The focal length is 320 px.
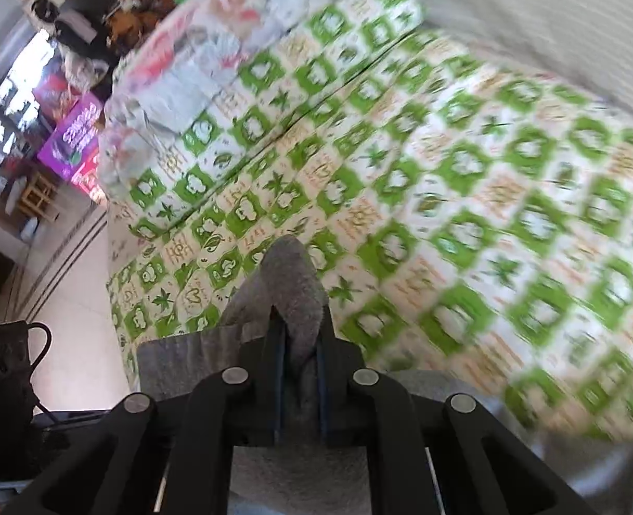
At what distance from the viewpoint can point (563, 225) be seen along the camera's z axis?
166 mm

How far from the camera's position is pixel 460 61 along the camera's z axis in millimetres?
237

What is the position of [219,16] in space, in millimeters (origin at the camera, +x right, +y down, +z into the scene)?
(-87, -220, 225)

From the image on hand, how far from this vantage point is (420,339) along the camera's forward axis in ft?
0.62

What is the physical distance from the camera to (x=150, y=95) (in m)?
0.27

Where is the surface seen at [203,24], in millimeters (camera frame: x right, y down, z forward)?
(-103, -213, 225)

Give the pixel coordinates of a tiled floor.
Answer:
(61, 262)

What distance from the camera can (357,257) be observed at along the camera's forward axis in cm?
23.1

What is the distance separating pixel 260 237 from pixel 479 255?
0.18 meters

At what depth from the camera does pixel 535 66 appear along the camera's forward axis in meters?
0.20

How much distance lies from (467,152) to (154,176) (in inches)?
11.98

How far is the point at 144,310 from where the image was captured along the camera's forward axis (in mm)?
308

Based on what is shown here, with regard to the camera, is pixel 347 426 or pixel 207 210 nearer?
pixel 347 426

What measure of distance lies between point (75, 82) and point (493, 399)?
78.94 inches

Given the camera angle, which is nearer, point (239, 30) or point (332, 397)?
point (332, 397)

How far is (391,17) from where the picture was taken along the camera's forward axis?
11.29 inches

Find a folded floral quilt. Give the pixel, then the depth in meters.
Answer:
[206, 59], 0.245 meters

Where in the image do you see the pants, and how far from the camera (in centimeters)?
[295, 283], 12.1 centimeters

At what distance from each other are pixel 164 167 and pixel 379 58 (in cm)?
26.2

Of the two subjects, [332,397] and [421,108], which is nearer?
[332,397]

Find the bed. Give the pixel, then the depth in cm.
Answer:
(482, 178), 20.3 cm
